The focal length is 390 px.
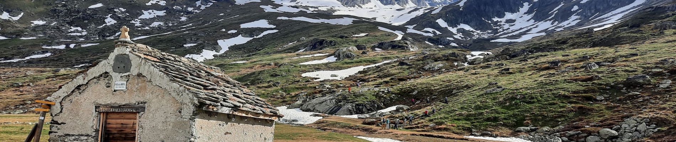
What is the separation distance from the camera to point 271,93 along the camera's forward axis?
233 ft

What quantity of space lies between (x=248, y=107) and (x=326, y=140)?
15.4m

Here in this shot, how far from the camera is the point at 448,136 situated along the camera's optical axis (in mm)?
34094

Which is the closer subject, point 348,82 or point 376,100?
point 376,100

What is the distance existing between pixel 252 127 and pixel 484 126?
30.8 m

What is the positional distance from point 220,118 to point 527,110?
37321 millimetres

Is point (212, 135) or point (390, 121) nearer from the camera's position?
point (212, 135)

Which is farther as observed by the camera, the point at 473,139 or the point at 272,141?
the point at 473,139

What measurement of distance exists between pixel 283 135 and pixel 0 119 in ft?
73.1

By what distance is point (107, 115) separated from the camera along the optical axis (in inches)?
446

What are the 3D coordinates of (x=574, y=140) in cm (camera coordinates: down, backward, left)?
(560, -3166, -1909)

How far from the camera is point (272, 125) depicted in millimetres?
15594

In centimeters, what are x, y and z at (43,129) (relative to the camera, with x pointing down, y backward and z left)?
(347, -2338, 1760)

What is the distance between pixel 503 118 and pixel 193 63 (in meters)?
34.3

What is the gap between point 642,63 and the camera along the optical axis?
54.2 metres

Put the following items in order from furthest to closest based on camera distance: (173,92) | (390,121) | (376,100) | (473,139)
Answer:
(376,100)
(390,121)
(473,139)
(173,92)

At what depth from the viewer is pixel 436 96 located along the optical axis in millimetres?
56719

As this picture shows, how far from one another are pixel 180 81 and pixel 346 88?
56132 mm

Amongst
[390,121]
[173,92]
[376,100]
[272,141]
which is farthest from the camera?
[376,100]

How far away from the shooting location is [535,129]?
36.2m

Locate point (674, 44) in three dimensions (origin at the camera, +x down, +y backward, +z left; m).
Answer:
(-4.83, -70.44, -60.46)

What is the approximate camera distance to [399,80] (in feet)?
243

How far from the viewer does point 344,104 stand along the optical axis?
55.1m
